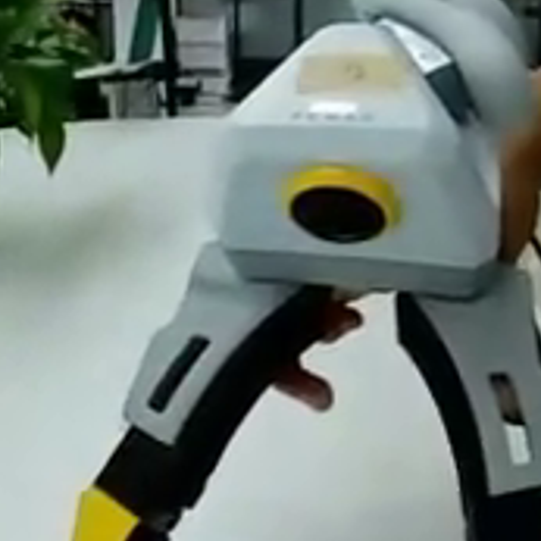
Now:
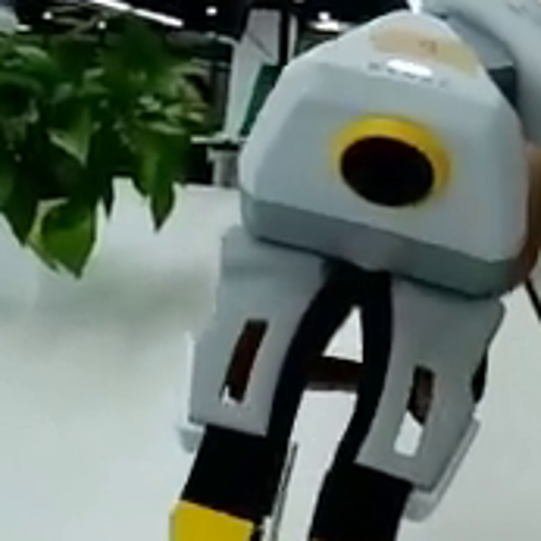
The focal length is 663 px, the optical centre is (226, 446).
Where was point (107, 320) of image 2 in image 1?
[15, 273]
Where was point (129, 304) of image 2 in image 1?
[37, 252]
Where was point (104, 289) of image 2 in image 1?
[5, 243]
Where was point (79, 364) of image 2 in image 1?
out of view
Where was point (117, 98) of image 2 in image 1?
out of view
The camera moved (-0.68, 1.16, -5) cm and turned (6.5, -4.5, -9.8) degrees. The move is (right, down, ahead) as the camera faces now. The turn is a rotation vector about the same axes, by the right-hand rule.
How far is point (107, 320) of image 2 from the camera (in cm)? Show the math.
In image 1: (15, 273)
Lens distortion: too large to triangulate
Depth by eye ≈ 71.3 cm
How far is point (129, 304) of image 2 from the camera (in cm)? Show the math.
In image 1: (37, 252)
Lens distortion: too large to triangulate
Depth by eye ≈ 77.2 cm
